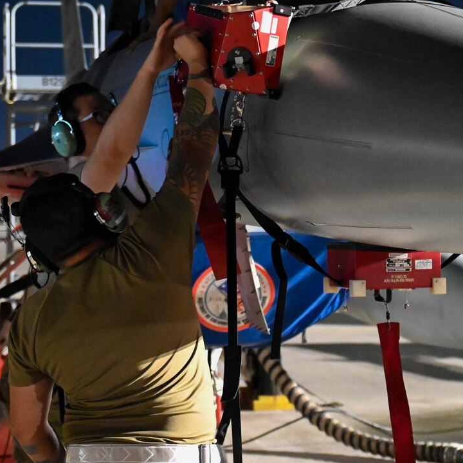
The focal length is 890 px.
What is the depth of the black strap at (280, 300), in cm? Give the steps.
Opposite edges: (279, 242), (278, 359)
Actual span ≈ 30.1 cm
Span in pixels = √((279 - 278)² + (359 - 242)²) = 117 px
Depth = focal length · actual span / span in pixels = 890 · 30.1 / 117 = 229.0 cm
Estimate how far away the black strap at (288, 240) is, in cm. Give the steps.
Opposite edges: (239, 198), (327, 271)
Actual span ≈ 28.6 cm
Span in pixels = √((327 - 239)² + (271 - 198)²) = 114 px
Depth = focal length · actual span / span in pixels = 890 · 28.6 / 114 = 223.3 cm
